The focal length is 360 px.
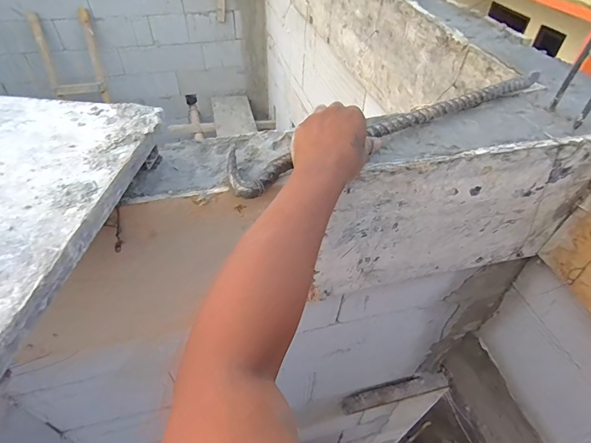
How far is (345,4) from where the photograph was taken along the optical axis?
4.416ft

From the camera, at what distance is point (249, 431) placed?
0.188 m

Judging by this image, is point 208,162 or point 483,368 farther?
point 483,368

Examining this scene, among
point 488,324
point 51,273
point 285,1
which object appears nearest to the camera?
point 51,273

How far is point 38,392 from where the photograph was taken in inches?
23.70

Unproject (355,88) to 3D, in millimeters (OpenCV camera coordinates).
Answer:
(229, -513, 1388)

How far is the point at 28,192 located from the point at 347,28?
1356 millimetres

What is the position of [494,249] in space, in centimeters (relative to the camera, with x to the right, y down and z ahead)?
(33.0, 4.7, 59.8)

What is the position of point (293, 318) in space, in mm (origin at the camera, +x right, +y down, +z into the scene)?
(-2, 74, 275)

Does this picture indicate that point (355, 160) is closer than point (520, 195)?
Yes

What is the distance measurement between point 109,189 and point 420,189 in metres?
0.352

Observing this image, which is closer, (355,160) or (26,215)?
(26,215)

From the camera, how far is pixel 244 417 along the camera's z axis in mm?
192

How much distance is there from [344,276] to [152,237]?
0.924ft

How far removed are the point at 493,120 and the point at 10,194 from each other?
0.551 metres

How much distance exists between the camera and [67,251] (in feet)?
0.831

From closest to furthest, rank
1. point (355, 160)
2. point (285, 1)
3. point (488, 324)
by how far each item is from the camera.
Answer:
1. point (355, 160)
2. point (488, 324)
3. point (285, 1)

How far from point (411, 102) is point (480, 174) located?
2.061 feet

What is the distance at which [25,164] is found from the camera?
315 millimetres

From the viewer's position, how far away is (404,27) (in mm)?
981

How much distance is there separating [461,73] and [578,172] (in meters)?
0.378

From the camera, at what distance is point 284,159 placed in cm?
39.4

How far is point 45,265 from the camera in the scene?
0.779 feet
